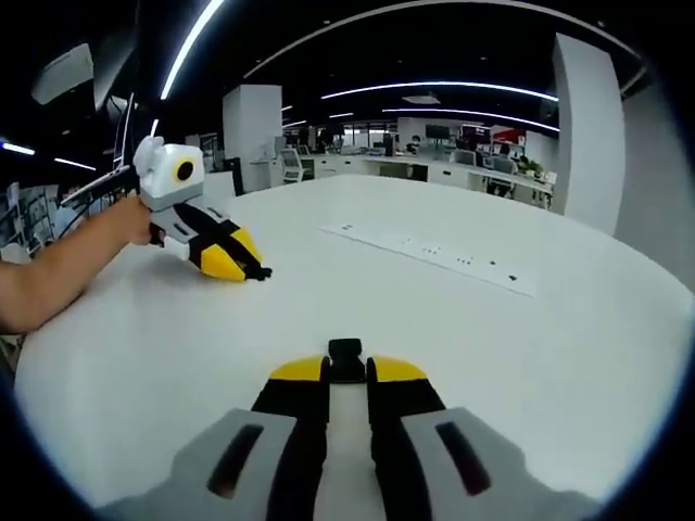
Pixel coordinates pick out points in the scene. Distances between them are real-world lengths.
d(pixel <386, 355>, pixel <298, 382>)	68 millimetres
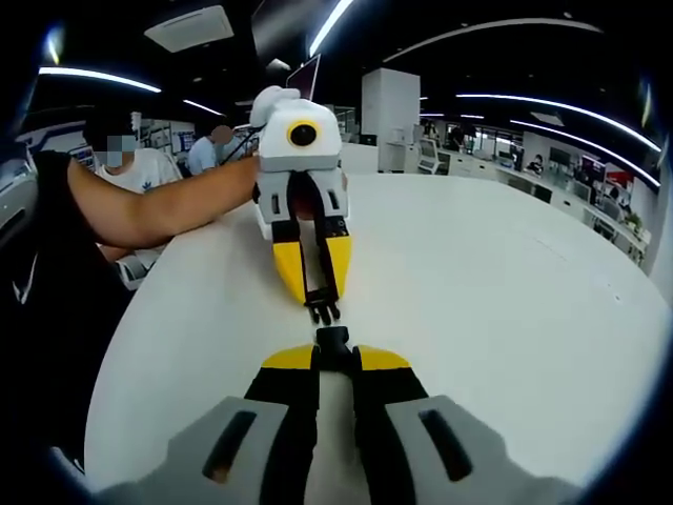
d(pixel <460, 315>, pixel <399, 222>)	194 millimetres
